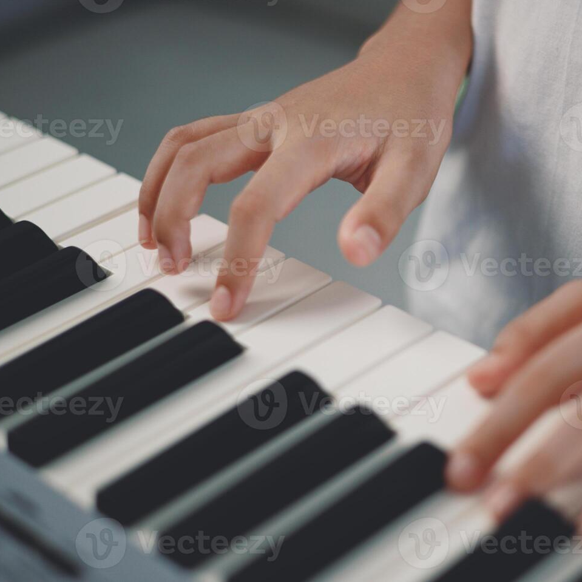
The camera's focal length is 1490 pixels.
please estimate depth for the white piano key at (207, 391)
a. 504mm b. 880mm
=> a. 504mm
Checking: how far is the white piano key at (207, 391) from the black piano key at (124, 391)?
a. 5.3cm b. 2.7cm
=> b. 2.7cm
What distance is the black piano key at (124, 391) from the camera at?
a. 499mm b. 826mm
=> a. 499mm
